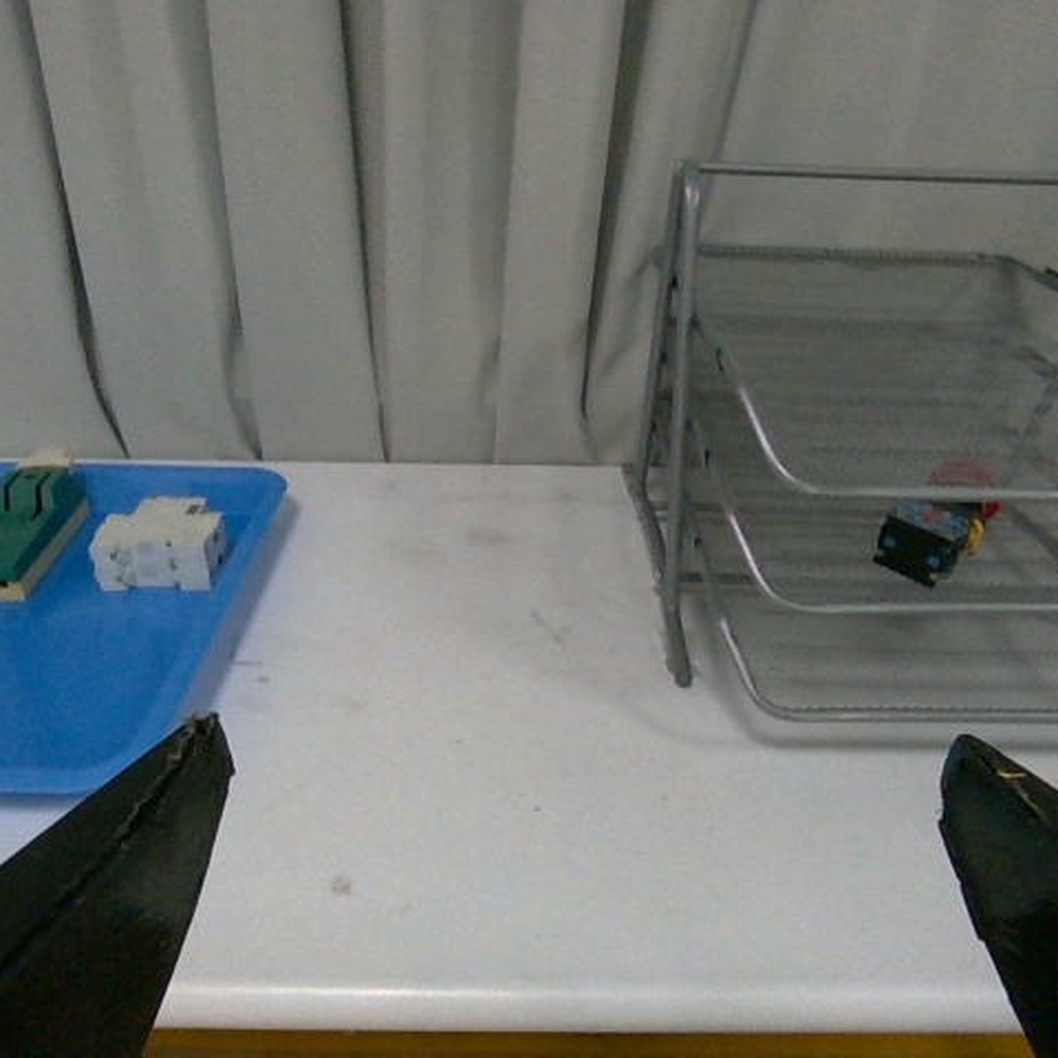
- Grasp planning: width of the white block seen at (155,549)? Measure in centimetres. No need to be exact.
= 8
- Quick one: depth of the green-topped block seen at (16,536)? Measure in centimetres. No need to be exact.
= 58
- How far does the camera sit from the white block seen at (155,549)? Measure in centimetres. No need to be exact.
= 57
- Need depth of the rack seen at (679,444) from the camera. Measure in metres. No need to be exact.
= 0.51
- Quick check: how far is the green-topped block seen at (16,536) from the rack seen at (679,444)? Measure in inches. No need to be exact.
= 17
